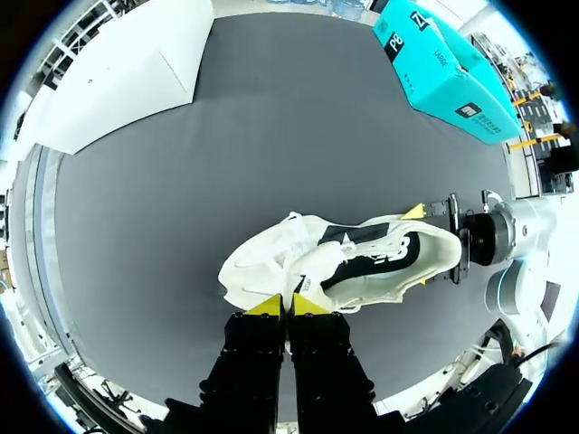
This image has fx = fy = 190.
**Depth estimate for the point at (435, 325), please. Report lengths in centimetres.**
Around 28.2 cm.

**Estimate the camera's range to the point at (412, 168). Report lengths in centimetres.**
Around 26.6 cm.

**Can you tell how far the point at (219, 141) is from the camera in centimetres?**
Around 24.1 cm.

